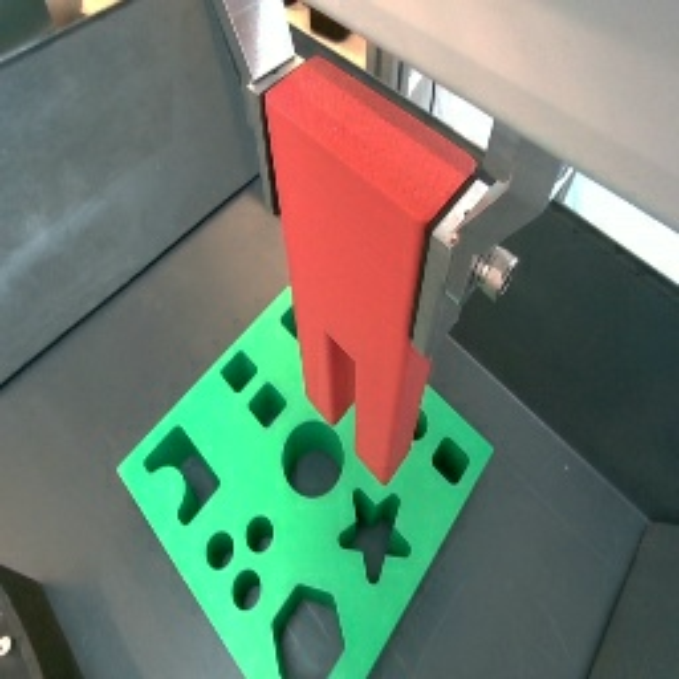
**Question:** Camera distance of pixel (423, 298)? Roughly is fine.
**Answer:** About 116 millimeters.

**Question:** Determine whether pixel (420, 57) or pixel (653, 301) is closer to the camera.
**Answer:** The nearer one is pixel (420, 57).

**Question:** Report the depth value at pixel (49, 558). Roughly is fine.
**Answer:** Estimated at 365 millimeters.

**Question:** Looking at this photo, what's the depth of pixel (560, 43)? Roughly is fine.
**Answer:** Depth: 63 millimeters.

